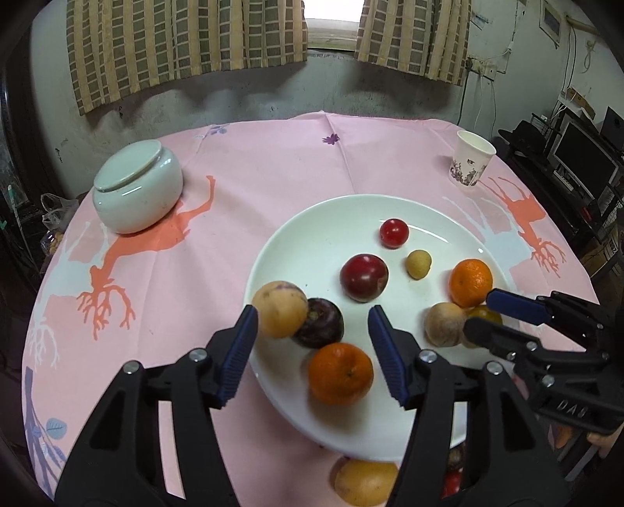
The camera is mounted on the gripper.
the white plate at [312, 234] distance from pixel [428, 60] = 31.6 inches.
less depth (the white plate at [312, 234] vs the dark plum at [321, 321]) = The dark plum.
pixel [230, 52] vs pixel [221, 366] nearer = Pixel [221, 366].
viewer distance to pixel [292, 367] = 6.5 inches.
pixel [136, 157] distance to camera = 8.7 inches.
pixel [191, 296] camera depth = 8.0 inches.
